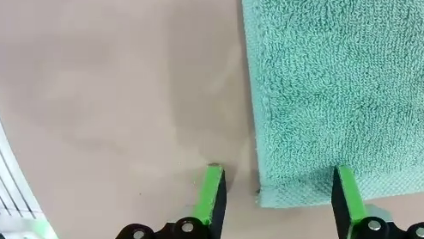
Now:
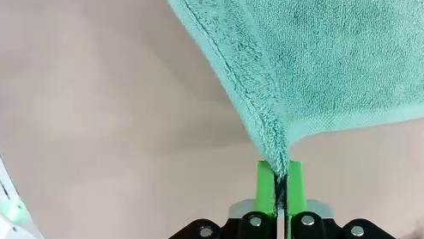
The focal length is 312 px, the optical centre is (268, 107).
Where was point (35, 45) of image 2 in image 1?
[85, 22]
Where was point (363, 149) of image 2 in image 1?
out of view
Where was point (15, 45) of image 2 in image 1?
[49, 24]
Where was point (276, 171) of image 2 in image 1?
moved
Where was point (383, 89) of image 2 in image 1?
out of view
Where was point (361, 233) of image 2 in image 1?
on the gripper
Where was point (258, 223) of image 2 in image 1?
on the gripper
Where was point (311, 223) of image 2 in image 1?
on the gripper
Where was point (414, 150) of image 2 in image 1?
out of view
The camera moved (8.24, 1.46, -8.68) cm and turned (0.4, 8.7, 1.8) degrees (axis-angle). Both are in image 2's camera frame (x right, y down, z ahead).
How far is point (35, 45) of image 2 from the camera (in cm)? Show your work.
Match in image 1: (85, 22)
Lens distortion: too large to triangulate
Estimated depth ≈ 19.2 cm
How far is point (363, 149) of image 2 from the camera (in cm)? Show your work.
Match in image 1: out of view, so can't triangulate
Estimated depth ≈ 29.5 cm
